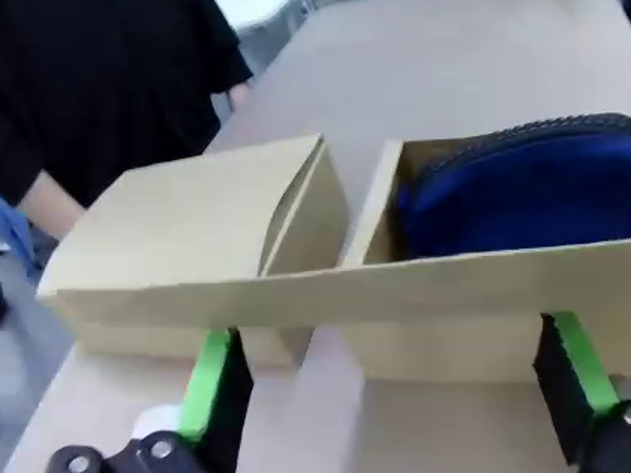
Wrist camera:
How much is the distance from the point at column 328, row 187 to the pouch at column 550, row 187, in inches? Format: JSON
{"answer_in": 7.8}
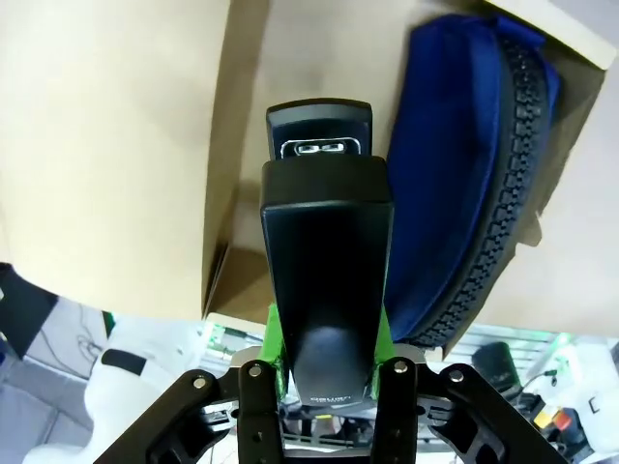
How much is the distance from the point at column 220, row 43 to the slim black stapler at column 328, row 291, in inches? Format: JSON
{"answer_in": 4.3}
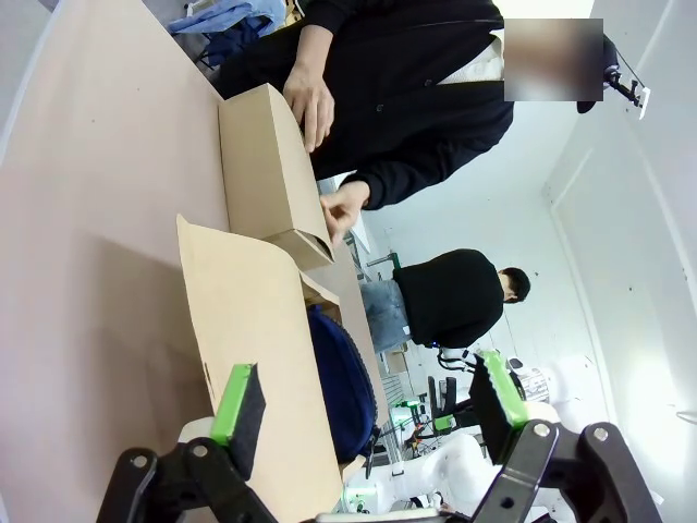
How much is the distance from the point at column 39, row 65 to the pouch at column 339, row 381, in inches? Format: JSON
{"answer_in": 19.3}
